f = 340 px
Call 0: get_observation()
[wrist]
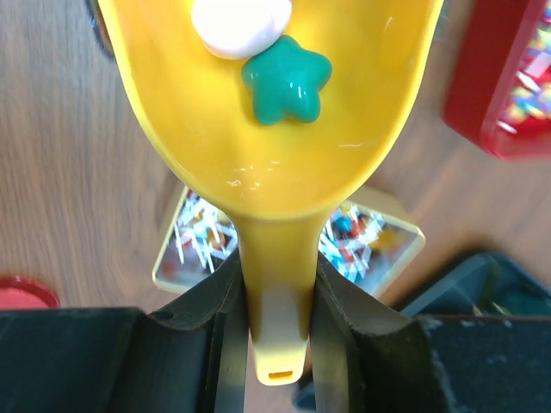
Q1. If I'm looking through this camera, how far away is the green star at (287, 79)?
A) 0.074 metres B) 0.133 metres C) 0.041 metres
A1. A) 0.074 metres

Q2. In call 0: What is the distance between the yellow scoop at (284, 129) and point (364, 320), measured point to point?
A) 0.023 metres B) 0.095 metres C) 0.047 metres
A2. C) 0.047 metres

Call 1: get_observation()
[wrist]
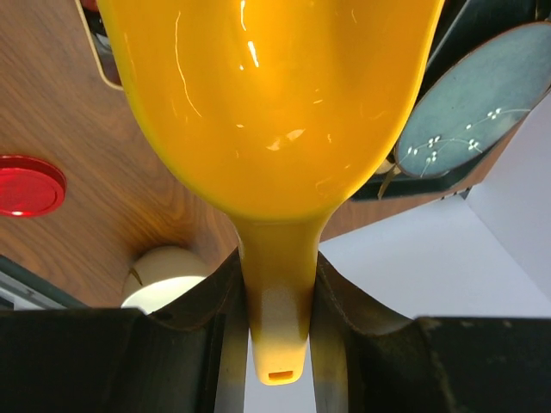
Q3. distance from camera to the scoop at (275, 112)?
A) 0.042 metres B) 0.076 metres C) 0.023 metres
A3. B) 0.076 metres

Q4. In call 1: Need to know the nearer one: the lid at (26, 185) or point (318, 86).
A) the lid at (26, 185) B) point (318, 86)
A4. B) point (318, 86)

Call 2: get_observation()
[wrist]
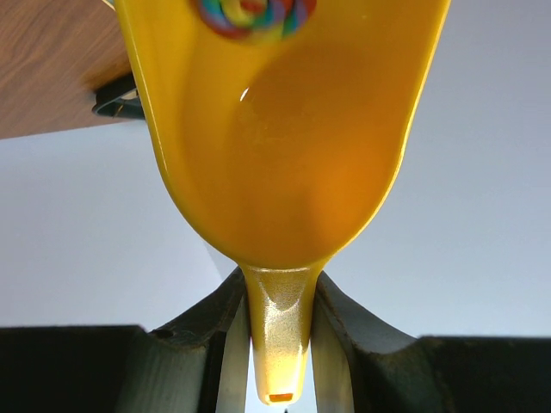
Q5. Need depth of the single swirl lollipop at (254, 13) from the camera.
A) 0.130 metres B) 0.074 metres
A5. B) 0.074 metres

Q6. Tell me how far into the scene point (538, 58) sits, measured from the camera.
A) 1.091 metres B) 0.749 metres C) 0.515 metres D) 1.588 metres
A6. C) 0.515 metres

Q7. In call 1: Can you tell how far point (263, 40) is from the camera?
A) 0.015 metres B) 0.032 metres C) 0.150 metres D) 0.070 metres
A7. D) 0.070 metres

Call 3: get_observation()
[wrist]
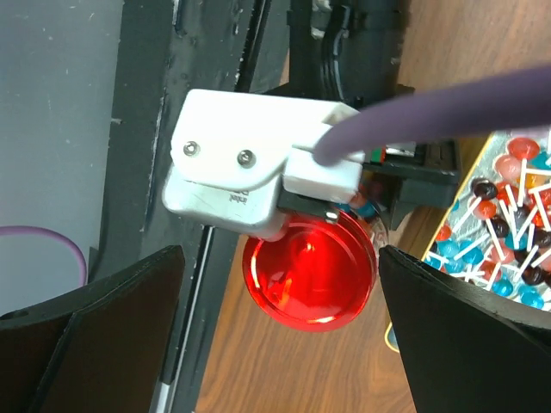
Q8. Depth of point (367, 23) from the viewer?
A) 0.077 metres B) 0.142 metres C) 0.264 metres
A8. B) 0.142 metres

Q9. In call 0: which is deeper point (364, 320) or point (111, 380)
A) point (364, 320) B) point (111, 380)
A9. A) point (364, 320)

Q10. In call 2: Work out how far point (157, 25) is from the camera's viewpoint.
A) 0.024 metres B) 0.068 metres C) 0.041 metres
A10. B) 0.068 metres

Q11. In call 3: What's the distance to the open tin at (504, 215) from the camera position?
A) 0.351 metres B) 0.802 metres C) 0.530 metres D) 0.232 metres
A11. D) 0.232 metres

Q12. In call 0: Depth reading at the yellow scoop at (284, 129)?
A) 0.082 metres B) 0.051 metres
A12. A) 0.082 metres

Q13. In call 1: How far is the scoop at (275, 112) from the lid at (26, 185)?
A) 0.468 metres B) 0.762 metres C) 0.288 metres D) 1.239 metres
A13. C) 0.288 metres

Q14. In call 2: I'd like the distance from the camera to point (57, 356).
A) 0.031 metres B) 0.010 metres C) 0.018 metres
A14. A) 0.031 metres

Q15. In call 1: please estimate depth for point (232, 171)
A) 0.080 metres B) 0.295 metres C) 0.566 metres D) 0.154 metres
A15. A) 0.080 metres

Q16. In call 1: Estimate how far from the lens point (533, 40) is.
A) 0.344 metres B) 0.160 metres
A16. A) 0.344 metres

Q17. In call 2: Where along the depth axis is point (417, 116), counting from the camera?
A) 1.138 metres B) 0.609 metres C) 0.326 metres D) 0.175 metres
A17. B) 0.609 metres

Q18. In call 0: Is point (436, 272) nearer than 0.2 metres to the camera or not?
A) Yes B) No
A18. B) No

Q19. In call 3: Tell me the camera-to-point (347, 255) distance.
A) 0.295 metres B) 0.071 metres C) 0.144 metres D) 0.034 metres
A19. C) 0.144 metres

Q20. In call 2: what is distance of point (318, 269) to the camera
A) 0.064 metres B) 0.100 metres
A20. B) 0.100 metres

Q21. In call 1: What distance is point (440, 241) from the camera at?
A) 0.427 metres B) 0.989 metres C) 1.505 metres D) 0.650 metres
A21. D) 0.650 metres

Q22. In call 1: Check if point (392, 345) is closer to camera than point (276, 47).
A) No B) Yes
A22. B) Yes

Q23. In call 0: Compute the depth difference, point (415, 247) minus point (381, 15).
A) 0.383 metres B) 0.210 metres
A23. B) 0.210 metres

